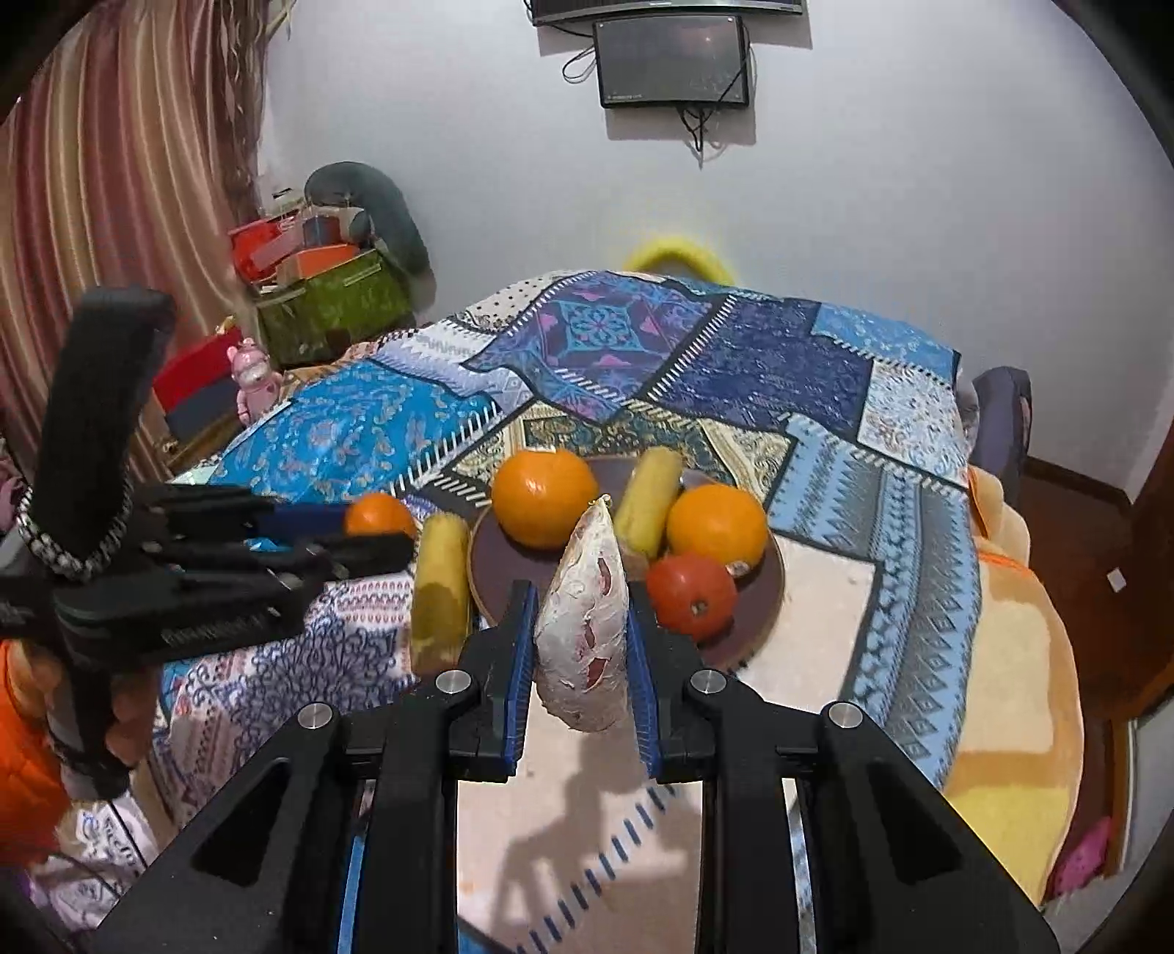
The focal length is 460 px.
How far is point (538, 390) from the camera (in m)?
0.44
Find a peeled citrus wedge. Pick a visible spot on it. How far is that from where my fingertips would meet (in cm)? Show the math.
Where the fingertips would meet: at (577, 611), depth: about 12.9 cm
Peeled citrus wedge: at (585, 624), depth: about 10.4 cm
Forward = object depth - fingertip depth = 10.4 - 12.9 = -2.5 cm
Right of the fingertips: about 0.2 cm
Down from the fingertips: about -0.4 cm
Total distance = sqrt(forward^2 + right^2 + down^2) = sqrt((-2.5)^2 + 0.2^2 + (-0.4)^2) = 2.5 cm
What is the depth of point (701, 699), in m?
0.07
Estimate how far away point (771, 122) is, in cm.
80.7
